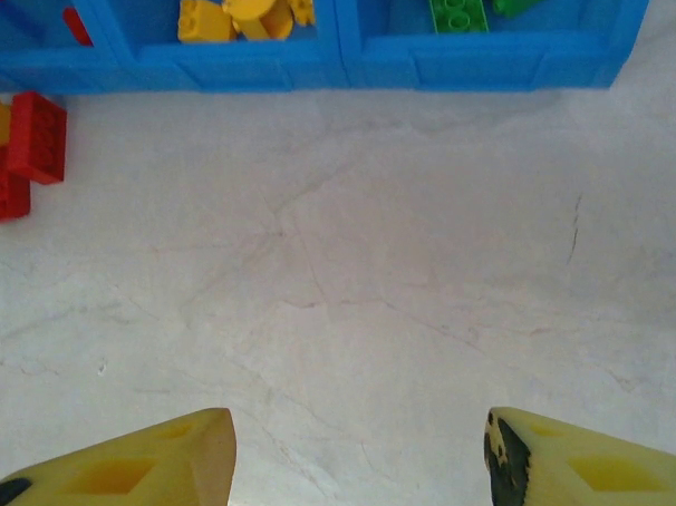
Question: Q: in the gripper's own frame, how should the end effector translate to align with the yellow lego seen at (204,23)?
Answer: 10.9 centimeters left, 9.1 centimeters up

Question: the move, not forward, that aims the claw at the blue bin seen at (571,41)?
Answer: 11.0 centimeters right, 7.7 centimeters up

Question: Give me the side offset to the yellow-orange lego seen at (261,18), measured from the fingertips.
Answer: 6.5 centimeters left

Question: In the photo, does the green lego seen at (457,13) appear to the left of the hand? (yes/no)
Answer: no

